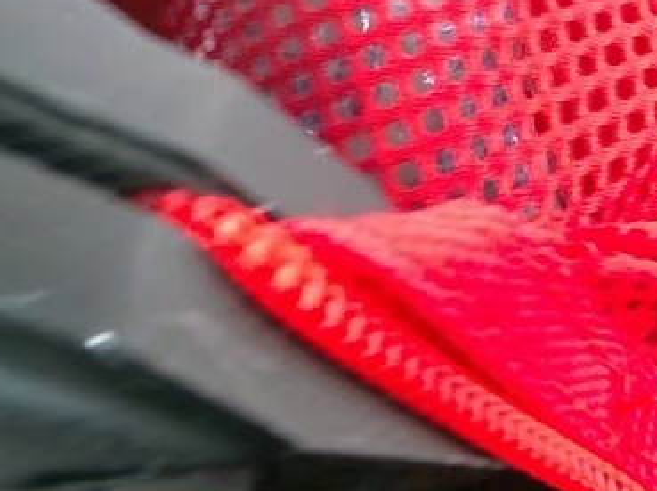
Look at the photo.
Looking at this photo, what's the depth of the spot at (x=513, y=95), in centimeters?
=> Around 9 cm
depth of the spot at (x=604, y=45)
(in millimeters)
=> Around 91 mm
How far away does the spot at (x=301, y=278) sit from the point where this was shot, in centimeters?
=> Around 5 cm
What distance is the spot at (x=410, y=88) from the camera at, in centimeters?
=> Around 8 cm
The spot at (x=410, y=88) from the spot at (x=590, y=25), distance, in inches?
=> Around 1 in
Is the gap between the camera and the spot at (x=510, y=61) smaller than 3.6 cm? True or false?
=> False
